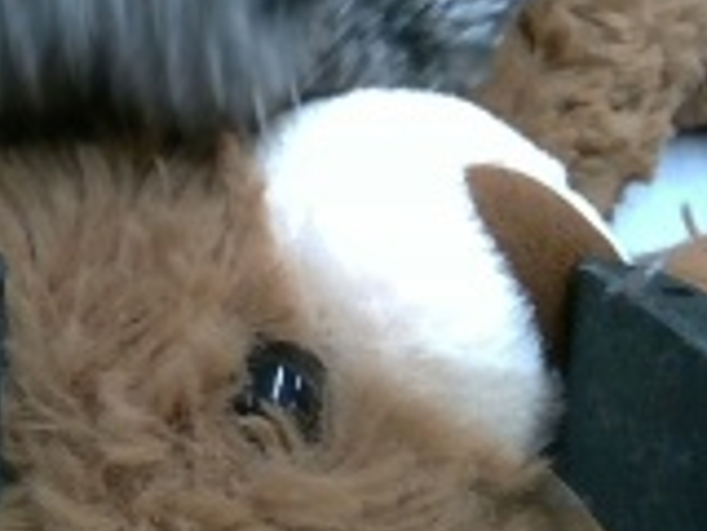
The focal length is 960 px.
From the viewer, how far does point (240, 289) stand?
0.308 feet

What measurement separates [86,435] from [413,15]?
0.275ft

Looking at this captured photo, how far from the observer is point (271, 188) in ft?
0.333

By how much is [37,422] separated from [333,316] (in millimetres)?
30

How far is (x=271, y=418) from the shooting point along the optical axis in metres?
0.089

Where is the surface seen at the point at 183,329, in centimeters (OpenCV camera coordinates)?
(-1.6, 0.6, 9.1)

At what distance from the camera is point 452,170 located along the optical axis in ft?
0.336

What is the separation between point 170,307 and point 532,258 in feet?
0.119

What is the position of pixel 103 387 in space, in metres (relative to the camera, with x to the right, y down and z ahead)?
(-0.023, 0.011, 0.088)

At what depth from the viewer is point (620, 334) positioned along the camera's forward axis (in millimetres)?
88

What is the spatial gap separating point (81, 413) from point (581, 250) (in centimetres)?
5.2

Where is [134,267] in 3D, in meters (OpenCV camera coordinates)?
(-0.022, 0.000, 0.094)

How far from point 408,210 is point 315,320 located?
15mm

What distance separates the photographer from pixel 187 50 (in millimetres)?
109

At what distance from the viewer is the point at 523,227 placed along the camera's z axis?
0.099m

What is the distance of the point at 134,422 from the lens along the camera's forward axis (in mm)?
87

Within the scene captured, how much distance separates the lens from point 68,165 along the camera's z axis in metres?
0.101
